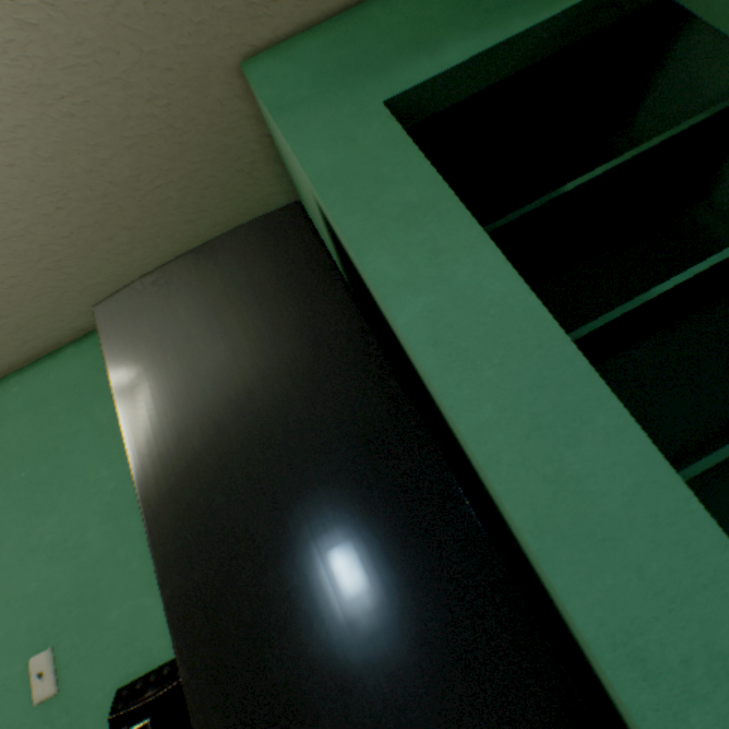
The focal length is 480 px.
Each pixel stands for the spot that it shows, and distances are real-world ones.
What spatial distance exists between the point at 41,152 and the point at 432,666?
155cm

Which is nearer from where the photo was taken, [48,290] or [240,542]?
[240,542]

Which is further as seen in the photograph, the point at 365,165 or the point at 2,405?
the point at 2,405

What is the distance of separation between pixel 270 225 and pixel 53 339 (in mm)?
1296

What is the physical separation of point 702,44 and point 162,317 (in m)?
1.78

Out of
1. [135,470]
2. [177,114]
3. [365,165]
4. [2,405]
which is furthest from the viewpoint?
[2,405]

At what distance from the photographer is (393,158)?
3.62 feet

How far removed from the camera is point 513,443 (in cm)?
84

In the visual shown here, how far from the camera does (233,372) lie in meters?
1.05

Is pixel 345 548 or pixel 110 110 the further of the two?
pixel 110 110

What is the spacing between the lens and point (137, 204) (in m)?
1.57

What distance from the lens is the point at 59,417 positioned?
1879mm

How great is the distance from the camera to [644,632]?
727 millimetres

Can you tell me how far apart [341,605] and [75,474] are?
1369mm

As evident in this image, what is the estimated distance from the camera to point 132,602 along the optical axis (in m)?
1.60

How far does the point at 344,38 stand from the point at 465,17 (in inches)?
13.3

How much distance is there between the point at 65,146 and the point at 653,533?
1650 mm

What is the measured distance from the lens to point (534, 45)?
123 centimetres

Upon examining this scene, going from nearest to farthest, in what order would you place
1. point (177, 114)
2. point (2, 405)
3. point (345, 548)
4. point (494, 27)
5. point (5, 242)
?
point (345, 548), point (494, 27), point (177, 114), point (5, 242), point (2, 405)

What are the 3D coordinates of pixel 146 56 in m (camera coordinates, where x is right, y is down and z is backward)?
(-0.58, -0.82, -1.20)

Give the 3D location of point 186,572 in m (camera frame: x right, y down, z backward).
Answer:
(-0.33, 0.39, -0.94)

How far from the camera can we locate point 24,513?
177cm

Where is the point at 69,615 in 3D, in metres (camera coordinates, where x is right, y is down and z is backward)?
(-0.95, 0.80, -1.62)
